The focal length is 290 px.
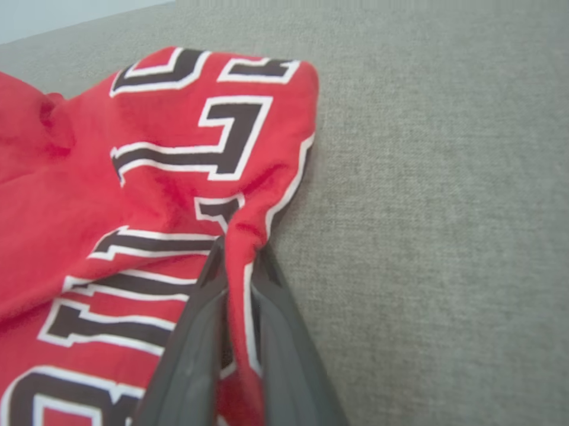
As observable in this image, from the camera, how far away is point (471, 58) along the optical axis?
142 millimetres

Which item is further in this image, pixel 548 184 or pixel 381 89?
pixel 381 89

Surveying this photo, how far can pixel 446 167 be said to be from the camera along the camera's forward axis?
0.110 metres

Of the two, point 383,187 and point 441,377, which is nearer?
point 441,377

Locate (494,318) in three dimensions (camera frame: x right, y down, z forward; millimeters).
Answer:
(57, 29, 82)

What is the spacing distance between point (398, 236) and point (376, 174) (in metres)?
0.026

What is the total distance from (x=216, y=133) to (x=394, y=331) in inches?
3.31

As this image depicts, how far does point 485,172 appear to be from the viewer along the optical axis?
106 millimetres

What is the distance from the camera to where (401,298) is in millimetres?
88

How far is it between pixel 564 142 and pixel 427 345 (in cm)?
8.7

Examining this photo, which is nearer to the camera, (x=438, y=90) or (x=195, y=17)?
(x=438, y=90)

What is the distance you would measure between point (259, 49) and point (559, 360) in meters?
0.193

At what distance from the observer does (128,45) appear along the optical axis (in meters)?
0.237

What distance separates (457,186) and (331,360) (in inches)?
2.82

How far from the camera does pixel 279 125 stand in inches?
3.94

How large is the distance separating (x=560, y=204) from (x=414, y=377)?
71 mm

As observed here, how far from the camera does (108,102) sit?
106mm

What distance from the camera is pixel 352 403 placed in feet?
0.250

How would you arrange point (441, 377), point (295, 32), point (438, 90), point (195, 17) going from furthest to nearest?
point (195, 17) > point (295, 32) > point (438, 90) > point (441, 377)

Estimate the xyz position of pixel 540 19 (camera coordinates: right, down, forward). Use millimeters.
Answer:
(124, -93, 153)

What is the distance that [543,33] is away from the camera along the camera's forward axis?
146 mm

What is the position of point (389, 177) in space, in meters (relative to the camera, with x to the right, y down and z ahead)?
(0.038, -0.013, 0.112)

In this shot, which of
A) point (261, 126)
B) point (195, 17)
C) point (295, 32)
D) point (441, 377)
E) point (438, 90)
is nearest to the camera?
point (441, 377)
